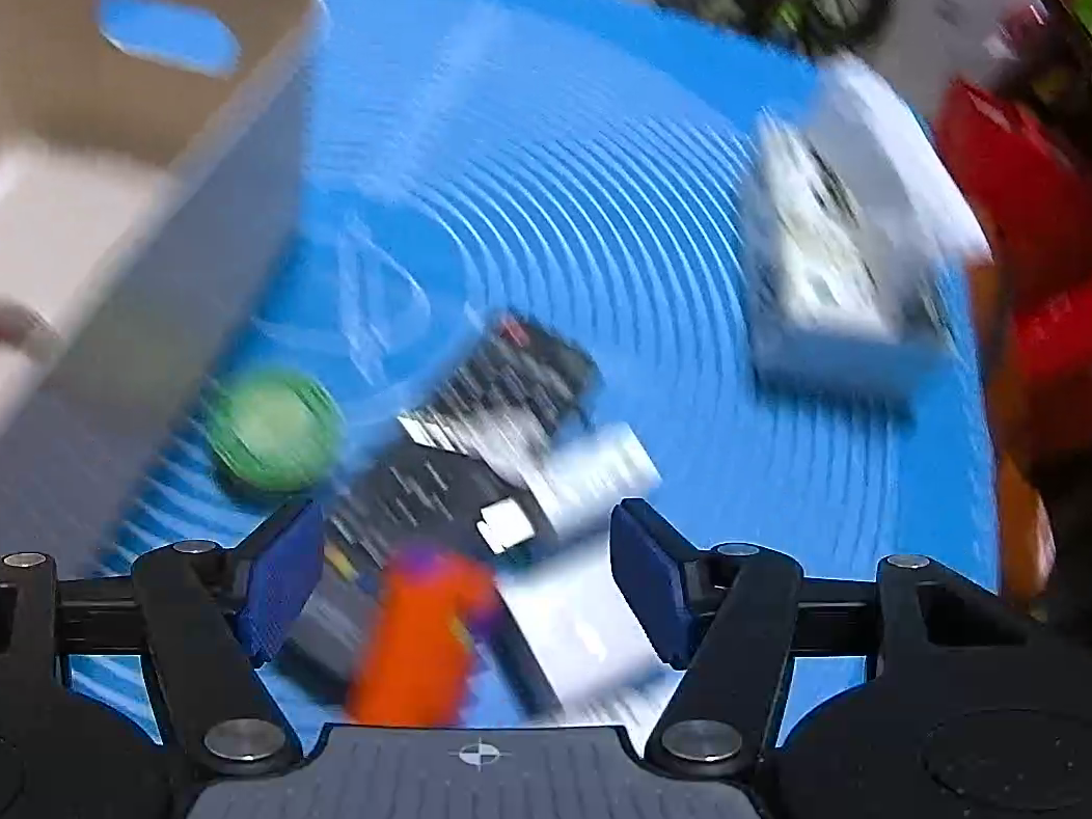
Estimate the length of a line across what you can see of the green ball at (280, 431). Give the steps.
Actual span ≈ 5.2 cm
Opposite edges: (210, 457), (338, 410)
Apparent span = √((338 − 210)² + (457 − 410)²) = 136 px
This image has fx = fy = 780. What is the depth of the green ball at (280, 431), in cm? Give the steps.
Distance from the camera = focal length × actual span ÷ apparent span = 780 × 5.2 ÷ 136 = 29.8 cm
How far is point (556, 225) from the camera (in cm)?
38.9
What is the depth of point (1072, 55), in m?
0.851
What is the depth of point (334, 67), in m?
0.448
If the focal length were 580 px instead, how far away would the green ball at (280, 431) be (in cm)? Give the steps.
Distance from the camera = focal length × actual span ÷ apparent span = 580 × 5.2 ÷ 136 = 22.2 cm
